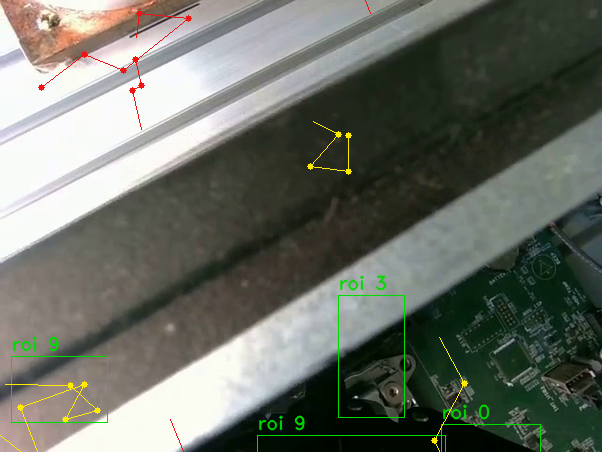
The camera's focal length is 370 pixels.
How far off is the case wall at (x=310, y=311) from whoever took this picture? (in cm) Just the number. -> 2.8
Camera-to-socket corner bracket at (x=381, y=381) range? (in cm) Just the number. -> 16.5
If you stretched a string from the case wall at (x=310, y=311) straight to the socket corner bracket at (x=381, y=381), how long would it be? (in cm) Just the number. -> 15.4
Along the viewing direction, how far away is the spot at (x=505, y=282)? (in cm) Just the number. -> 17.9
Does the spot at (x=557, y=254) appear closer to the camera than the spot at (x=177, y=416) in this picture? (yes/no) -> no
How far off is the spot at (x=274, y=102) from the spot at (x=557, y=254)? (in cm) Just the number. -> 16.5
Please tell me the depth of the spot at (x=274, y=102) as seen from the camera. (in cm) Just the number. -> 20.1
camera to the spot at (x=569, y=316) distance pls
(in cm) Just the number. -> 17.8
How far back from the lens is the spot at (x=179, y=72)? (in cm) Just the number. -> 20.2
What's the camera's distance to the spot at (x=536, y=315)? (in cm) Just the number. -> 17.8
